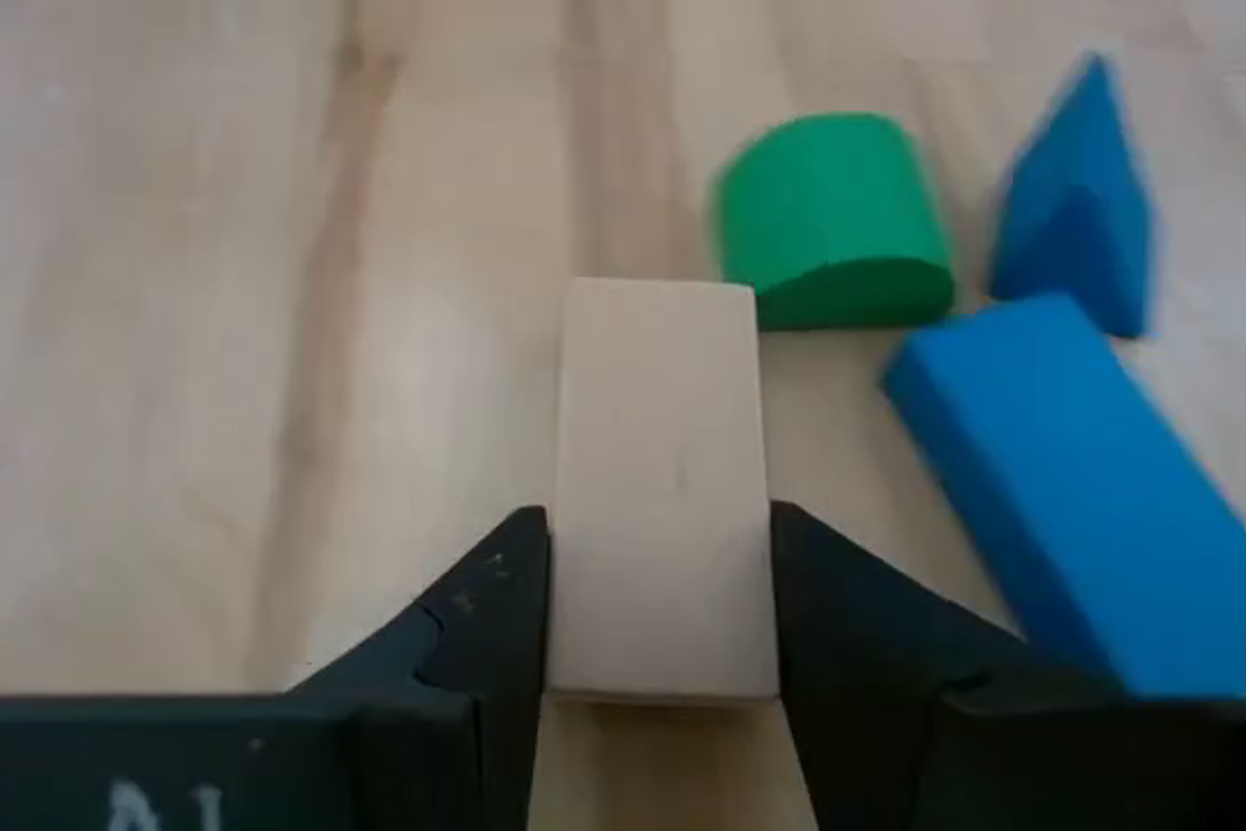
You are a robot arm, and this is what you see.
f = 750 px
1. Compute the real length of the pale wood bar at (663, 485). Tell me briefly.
Looks like 6 centimeters.
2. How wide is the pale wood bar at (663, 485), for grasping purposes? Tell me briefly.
3 centimeters
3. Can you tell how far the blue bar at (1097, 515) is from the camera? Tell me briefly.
9 centimeters or so.
